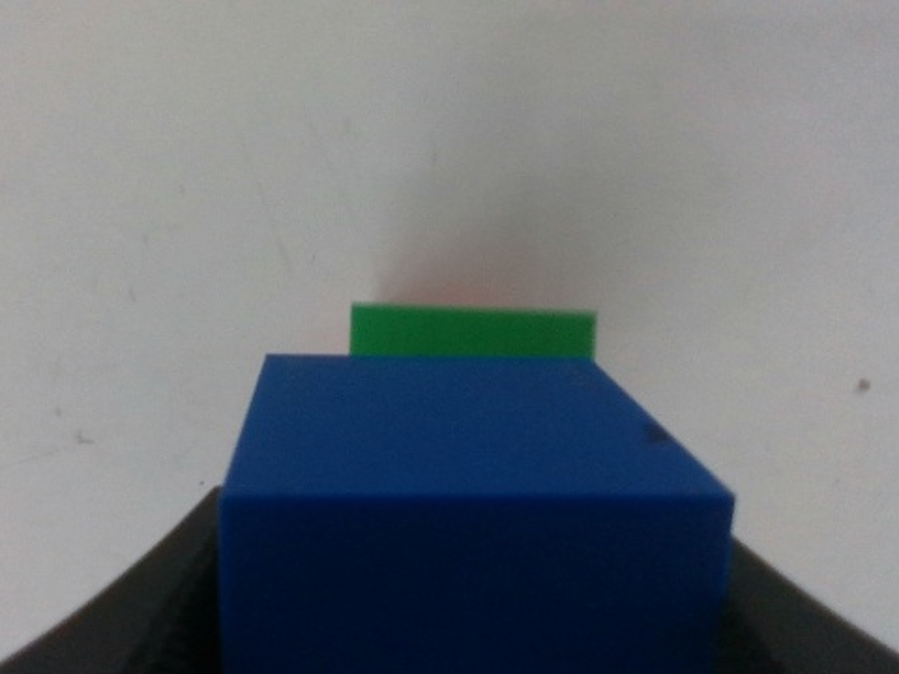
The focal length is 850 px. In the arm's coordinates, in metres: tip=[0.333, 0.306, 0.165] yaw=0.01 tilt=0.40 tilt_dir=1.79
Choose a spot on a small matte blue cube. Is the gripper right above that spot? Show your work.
Small matte blue cube: pixel (476, 521)
Going straight down, the gripper lands at: (439, 561)
Error right in the image ≈ 0.005 m
Error up in the image ≈ 0.009 m
Image right, in the arm's axes = (cos(yaw), sin(yaw)) = (cos(0.01), sin(0.01)) = (1.000, 0.010)
Image up, in the arm's axes = (-sin(yaw), cos(yaw)) = (-0.010, 1.000)
Move = error right × image right + error up × image up = 0.005 × (1.000, 0.010) + 0.009 × (-0.010, 1.000) = (0.005, 0.009) m
New position = tip + move = (0.333, 0.306) + (0.005, 0.009) = (0.338, 0.315) m
Distance to move = √(0.005² + 0.009²) = 0.010 m
Lined up (within 0.02 m)? 0.010 < 0.02, so yes
